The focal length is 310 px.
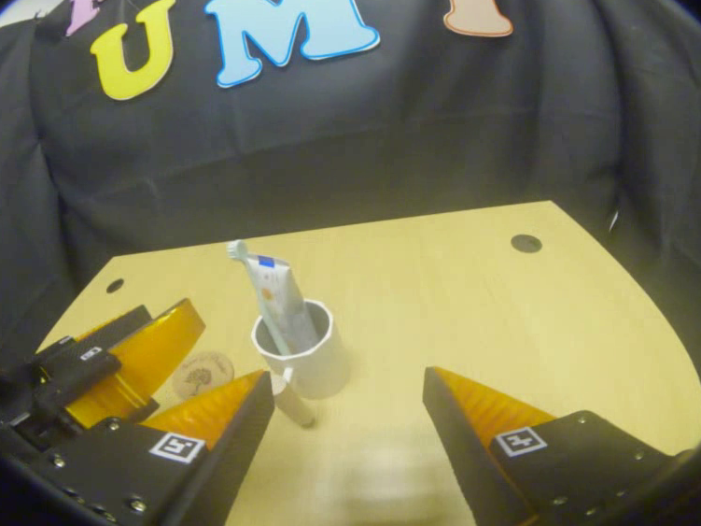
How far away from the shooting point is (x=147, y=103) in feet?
1.635

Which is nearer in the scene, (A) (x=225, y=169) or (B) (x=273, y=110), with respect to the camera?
(B) (x=273, y=110)

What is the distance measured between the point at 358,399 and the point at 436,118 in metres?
0.522

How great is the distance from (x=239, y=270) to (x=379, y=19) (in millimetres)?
581

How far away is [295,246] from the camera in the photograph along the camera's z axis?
0.548 m

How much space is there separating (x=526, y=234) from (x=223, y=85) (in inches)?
26.38

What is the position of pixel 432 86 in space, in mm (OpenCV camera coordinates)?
(150, -357, 441)

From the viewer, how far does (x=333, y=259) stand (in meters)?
0.496

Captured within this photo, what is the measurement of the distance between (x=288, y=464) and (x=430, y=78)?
25.95 inches

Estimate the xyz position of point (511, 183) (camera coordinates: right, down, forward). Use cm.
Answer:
(34.2, -18.4, 55.0)

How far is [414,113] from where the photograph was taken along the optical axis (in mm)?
478

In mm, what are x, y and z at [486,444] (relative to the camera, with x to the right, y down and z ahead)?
(45, 68, 74)

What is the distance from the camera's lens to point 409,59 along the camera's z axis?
41.0 centimetres

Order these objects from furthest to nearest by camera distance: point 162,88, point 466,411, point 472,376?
1. point 162,88
2. point 472,376
3. point 466,411

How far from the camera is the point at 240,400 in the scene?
114mm

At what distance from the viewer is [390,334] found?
34.4 centimetres

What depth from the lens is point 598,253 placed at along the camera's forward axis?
1.217ft

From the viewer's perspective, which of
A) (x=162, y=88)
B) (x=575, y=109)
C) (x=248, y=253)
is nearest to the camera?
(x=248, y=253)

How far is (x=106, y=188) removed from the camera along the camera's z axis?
0.622 meters

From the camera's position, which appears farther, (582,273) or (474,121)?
(474,121)

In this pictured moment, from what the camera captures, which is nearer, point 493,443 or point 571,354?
point 493,443

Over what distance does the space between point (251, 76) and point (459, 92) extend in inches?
15.88

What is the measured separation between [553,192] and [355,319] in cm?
54.6
